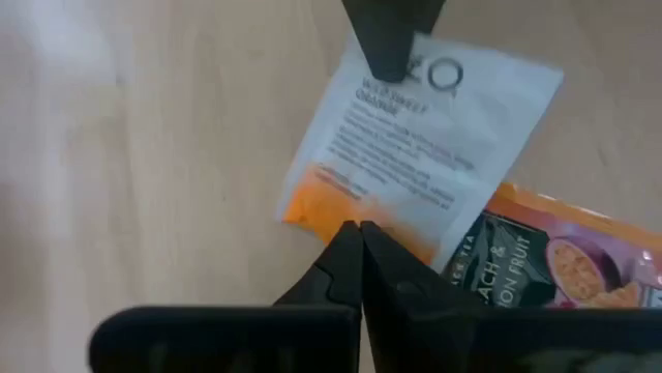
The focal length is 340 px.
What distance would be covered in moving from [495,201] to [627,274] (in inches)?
1.68

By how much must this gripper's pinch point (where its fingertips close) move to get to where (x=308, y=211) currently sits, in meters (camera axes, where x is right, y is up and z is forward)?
(-0.017, 0.009, 0.007)

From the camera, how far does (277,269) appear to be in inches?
4.89

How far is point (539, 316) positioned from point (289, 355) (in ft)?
0.089

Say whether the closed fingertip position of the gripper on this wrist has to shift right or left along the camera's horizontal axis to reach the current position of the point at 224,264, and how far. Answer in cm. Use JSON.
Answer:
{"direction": "left", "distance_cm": 5.0}

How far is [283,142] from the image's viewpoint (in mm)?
133

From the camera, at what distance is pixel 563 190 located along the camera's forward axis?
11.1cm

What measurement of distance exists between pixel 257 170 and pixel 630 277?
0.424ft

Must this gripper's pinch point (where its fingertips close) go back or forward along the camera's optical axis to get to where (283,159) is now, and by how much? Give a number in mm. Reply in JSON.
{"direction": "forward", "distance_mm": 23}

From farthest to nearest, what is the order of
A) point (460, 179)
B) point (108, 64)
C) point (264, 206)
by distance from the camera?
point (108, 64), point (264, 206), point (460, 179)

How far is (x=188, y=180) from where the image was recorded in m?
0.138

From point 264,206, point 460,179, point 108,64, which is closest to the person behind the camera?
point 460,179

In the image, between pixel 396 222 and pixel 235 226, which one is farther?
pixel 235 226

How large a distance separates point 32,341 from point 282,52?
159mm

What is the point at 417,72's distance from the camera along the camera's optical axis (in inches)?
3.93

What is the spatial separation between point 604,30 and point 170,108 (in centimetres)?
17.1

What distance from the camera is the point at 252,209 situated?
0.131m

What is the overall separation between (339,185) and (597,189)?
8.4cm

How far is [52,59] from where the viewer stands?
6.56 inches

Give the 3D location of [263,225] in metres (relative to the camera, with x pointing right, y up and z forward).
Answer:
(-0.025, -0.015, 0.129)

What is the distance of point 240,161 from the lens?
136mm

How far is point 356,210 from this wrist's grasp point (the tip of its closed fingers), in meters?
0.010

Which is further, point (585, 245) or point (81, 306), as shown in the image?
point (81, 306)

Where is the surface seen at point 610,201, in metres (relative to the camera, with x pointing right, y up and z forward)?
(0.091, -0.005, 0.108)

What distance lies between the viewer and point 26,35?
17.3cm

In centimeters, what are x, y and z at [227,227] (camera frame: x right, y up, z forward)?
(-4.0, -1.6, 13.1)
